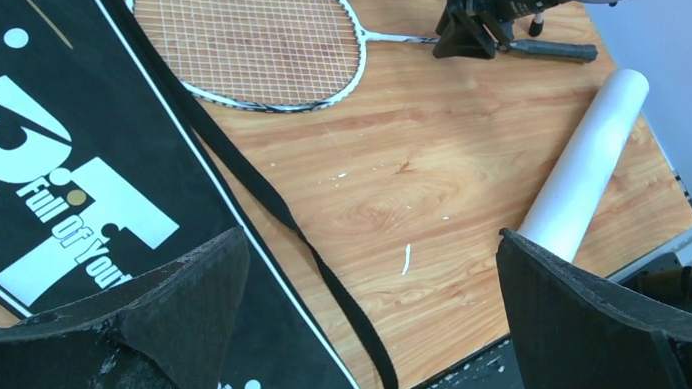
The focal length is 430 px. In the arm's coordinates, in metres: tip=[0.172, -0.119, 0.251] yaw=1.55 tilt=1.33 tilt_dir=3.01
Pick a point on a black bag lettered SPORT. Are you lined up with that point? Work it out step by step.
Black bag lettered SPORT: pixel (44, 142)
Where the gripper would land, going straight down: (258, 312)
Offset right in the image ≈ -0.169 m
Offset up in the image ≈ 0.112 m
Image right, in the arm's axes = (cos(yaw), sin(yaw)) = (cos(1.55), sin(1.55)) = (0.021, 1.000)
Image up, in the arm's axes = (-sin(yaw), cos(yaw)) = (-1.000, 0.021)
Move = offset right × image right + offset up × image up = -0.169 × (0.021, 1.000) + 0.112 × (-1.000, 0.021) = (-0.116, -0.167) m
Target = tip + move = (0.172, -0.119) + (-0.116, -0.167) = (0.056, -0.286) m
Distance to move = √((-0.116)² + (-0.167)²) = 0.203 m
Lined up (within 0.02 m)? 0.203 ≥ 0.02, so no
